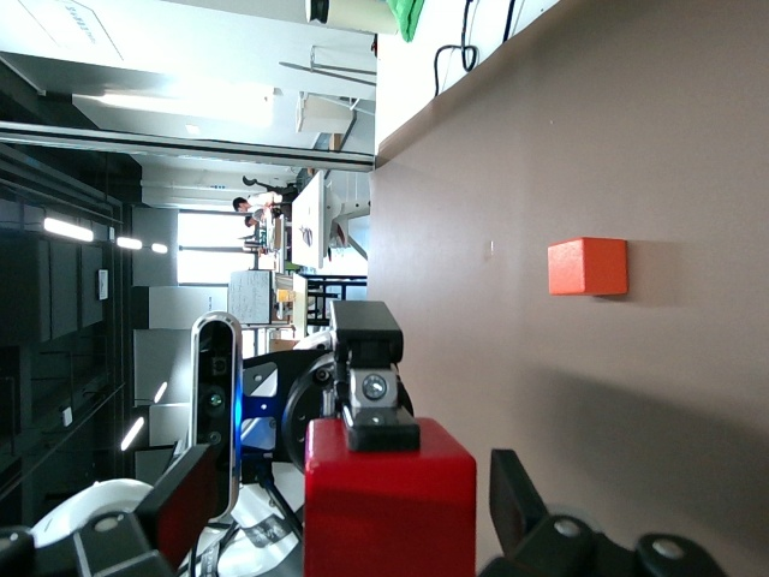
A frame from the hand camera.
1. Point to any block, then give the depth in inches.
(391,504), 6.0 inches
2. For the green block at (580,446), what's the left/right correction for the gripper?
Not in frame.
